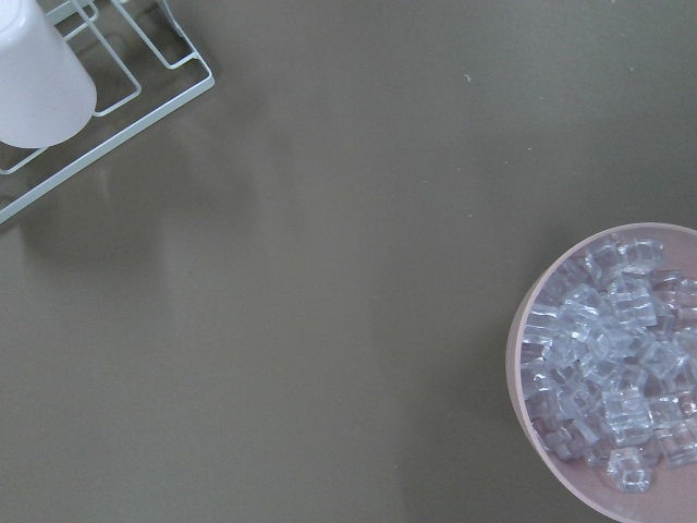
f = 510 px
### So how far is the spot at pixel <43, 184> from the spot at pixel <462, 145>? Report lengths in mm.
354

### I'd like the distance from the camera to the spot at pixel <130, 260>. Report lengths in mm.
418

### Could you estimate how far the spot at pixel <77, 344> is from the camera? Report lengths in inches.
16.0

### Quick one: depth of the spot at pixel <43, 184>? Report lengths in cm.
41.2

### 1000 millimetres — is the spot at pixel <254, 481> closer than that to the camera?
Yes

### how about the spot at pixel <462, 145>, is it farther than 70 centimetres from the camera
No

